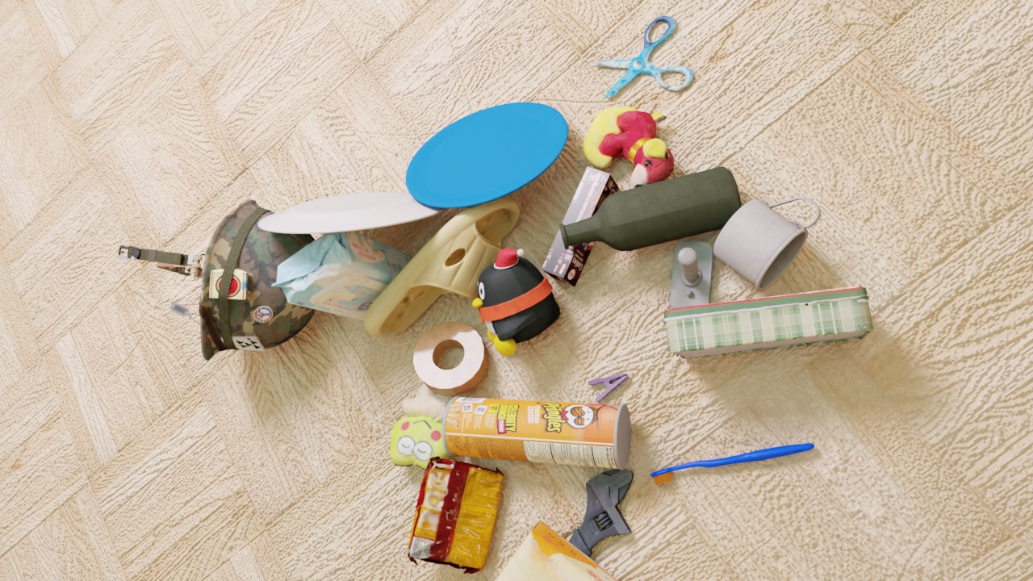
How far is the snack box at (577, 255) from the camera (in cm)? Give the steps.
Edges: (605, 172), (558, 280)
Real size ≈ 14.9 cm
Size in the image = √((605 − 558)² + (280 − 172)²) = 118 px
Focal length ≈ 740 px
Distance from the camera = focal length × real size / size in the image = 740 × 14.9 / 118 = 93.4 cm
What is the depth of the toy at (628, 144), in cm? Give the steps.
Edges: (584, 154), (672, 155)
Real size ≈ 11.1 cm
Size in the image = √((672 − 584)² + (155 − 154)²) = 88 px
Distance from the camera = focal length × real size / size in the image = 740 × 11.1 / 88 = 93.3 cm
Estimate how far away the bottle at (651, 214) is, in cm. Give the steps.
Edges: (561, 237), (739, 192)
Real size ≈ 21.7 cm
Size in the image = √((739 − 561)² + (237 − 192)²) = 184 px
Distance from the camera = focal length × real size / size in the image = 740 × 21.7 / 184 = 87.3 cm
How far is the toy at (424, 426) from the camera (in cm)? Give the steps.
Edges: (422, 385), (422, 467)
Real size ≈ 10.7 cm
Size in the image = 467 − 385 = 82 px
Distance from the camera = focal length × real size / size in the image = 740 × 10.7 / 82 = 96.6 cm
